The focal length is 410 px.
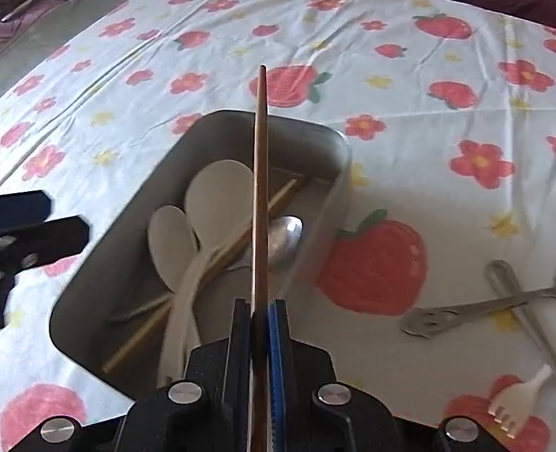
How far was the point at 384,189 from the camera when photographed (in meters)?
0.304

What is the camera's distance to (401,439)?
0.222ft

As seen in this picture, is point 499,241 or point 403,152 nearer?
point 499,241

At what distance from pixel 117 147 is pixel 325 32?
29.4cm

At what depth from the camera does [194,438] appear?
7.2 cm

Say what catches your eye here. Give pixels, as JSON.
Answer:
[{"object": "metal tray", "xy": [331, 164]}]

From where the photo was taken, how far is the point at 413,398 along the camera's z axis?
8.19 inches

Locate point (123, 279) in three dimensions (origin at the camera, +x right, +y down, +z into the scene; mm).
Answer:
(-104, 37, 262)

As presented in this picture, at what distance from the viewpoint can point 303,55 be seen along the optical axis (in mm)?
443

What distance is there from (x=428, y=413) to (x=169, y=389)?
176mm

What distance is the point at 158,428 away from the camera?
0.224 feet

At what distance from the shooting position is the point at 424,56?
16.52 inches

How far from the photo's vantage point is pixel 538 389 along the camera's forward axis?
0.640 feet

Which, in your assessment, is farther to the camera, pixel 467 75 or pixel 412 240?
pixel 467 75

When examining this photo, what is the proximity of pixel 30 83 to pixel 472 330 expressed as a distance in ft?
2.150

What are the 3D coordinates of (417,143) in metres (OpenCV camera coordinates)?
(0.120, -0.070, 0.331)

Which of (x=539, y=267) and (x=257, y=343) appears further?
(x=539, y=267)

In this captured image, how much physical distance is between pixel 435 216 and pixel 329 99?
166 mm
